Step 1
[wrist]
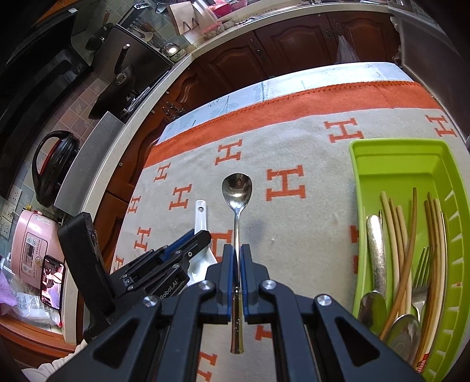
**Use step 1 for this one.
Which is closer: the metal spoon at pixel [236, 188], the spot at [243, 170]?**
The metal spoon at pixel [236, 188]

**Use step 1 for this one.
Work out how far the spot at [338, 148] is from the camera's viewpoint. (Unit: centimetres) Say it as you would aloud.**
Eighteen centimetres

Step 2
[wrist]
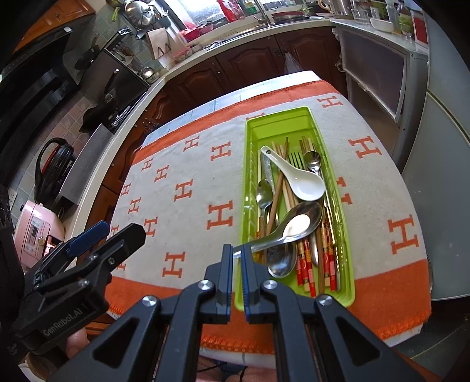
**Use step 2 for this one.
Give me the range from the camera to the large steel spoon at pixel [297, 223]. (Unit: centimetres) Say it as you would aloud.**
Twenty-one centimetres

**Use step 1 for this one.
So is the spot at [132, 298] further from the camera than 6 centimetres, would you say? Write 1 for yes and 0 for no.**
1

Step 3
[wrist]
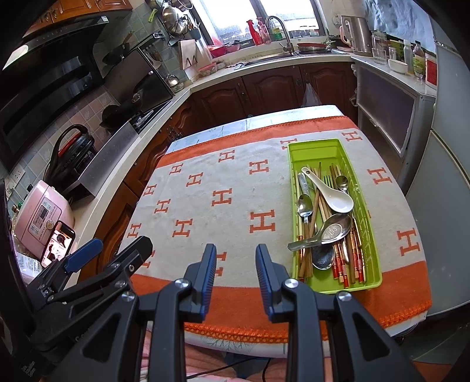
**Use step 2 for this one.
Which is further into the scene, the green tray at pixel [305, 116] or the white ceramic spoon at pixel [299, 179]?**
The green tray

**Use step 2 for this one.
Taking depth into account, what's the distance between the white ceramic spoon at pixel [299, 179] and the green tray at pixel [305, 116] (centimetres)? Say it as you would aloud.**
Thirteen centimetres

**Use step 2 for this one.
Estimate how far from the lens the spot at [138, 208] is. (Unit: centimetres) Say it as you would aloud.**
Forty centimetres

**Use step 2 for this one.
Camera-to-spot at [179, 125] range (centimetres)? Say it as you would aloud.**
Fifty-three centimetres

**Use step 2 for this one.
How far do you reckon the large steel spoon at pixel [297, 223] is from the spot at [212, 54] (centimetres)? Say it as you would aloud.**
One hundred five centimetres

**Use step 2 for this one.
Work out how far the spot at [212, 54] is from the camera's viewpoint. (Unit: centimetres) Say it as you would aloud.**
Seventy-six centimetres

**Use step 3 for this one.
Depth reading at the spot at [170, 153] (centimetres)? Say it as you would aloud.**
Sixty-four centimetres

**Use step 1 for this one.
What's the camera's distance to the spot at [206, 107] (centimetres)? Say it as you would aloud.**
Forty-one centimetres

